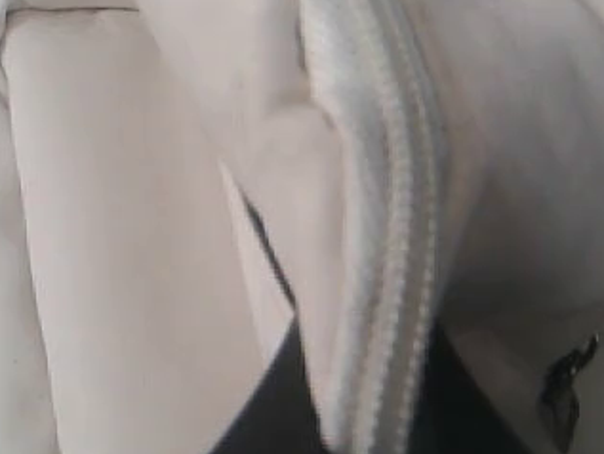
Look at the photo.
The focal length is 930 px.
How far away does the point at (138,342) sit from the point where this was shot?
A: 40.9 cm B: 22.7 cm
B

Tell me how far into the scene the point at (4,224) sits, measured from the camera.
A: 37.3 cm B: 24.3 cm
B

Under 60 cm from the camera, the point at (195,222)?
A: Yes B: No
A

